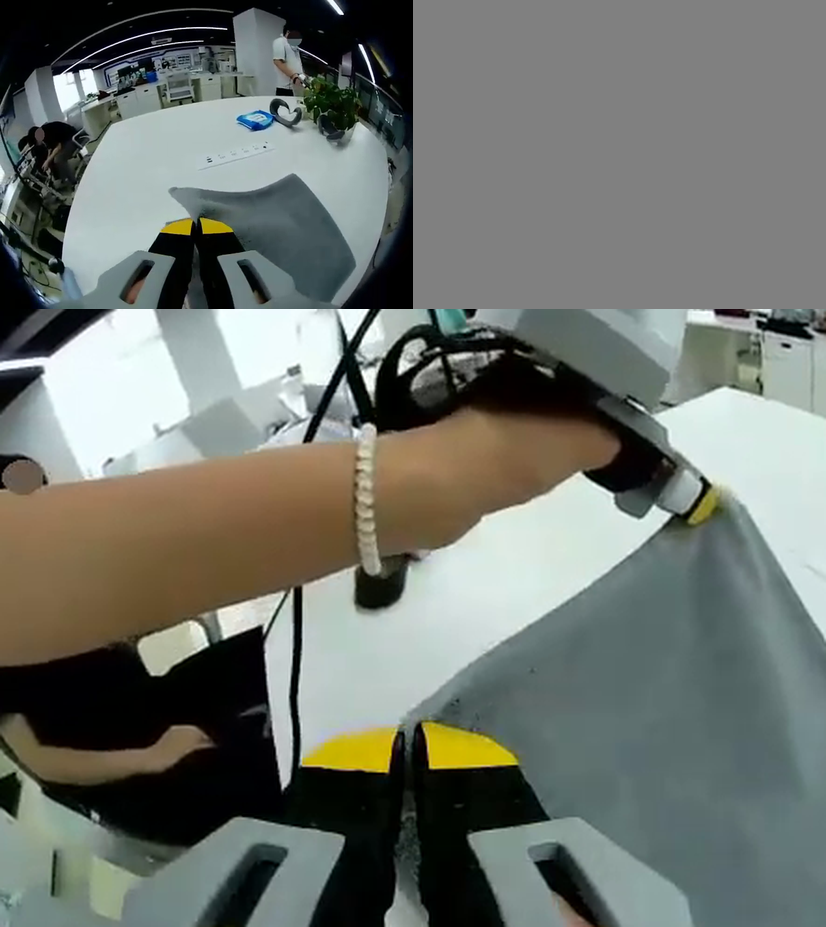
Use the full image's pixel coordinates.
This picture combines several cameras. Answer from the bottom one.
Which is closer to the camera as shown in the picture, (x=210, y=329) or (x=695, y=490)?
(x=695, y=490)

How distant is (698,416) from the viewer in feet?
1.915

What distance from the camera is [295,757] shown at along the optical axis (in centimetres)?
33.2

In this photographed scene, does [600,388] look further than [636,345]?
Yes

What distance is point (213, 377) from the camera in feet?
11.014

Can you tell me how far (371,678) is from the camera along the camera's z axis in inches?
15.04

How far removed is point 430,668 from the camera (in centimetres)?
37.0

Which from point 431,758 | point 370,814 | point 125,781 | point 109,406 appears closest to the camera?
point 370,814

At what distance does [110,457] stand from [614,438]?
4.972 m

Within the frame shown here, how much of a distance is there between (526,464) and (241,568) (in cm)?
10.0

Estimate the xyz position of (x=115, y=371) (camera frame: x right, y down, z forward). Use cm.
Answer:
(-333.7, -256.3, 277.1)

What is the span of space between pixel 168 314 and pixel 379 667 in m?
4.842

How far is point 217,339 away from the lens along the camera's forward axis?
313.9 cm

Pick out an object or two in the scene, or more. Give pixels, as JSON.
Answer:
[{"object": "towel", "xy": [713, 733]}]

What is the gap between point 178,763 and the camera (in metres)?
0.550

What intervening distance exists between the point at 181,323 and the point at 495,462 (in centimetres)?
488.0

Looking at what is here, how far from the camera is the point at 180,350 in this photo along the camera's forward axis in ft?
9.957

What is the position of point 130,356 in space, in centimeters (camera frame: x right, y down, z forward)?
(-315.4, -272.4, 276.7)
